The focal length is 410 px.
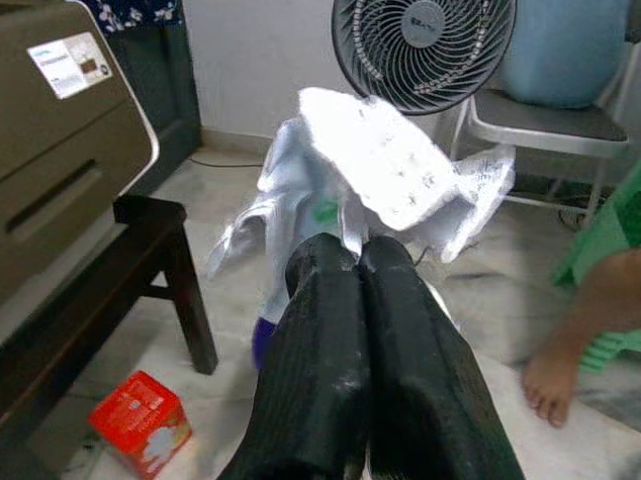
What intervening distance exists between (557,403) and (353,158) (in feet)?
3.090

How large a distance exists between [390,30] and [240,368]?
72.3 centimetres

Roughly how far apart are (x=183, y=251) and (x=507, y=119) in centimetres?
84.4

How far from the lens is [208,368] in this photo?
88.3 cm

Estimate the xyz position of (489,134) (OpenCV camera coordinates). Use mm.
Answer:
(414, -257, 1003)

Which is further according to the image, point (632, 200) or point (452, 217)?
point (632, 200)

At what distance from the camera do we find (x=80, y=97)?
437mm

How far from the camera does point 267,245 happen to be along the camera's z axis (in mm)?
120

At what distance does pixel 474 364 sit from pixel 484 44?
2.076 ft

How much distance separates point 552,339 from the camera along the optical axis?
0.835 metres

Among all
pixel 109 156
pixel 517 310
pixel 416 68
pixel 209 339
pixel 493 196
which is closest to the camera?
pixel 493 196

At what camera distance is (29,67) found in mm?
386

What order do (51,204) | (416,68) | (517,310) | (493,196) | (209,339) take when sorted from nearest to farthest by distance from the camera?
(493,196)
(51,204)
(416,68)
(209,339)
(517,310)

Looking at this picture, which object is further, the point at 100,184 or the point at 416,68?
the point at 416,68

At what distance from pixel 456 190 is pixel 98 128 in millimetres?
463

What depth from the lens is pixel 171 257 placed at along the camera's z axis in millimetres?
653

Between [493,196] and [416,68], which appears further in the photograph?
[416,68]

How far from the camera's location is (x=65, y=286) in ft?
1.672

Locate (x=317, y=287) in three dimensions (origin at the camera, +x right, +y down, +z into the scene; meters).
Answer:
(-0.001, 0.008, 0.073)

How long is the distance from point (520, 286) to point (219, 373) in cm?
81.1

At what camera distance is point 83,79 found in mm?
443

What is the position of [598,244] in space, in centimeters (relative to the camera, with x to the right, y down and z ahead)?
(64.3, 0.9, 95.1)

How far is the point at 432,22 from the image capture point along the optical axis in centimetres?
56.9
